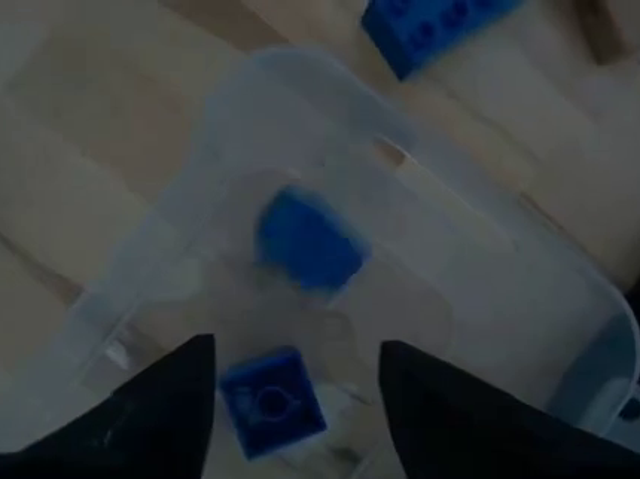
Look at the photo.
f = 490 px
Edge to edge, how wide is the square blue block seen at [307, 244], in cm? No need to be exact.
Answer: 3
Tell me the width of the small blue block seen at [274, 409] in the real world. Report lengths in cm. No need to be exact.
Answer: 3
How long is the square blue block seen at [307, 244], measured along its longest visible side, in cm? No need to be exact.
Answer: 4
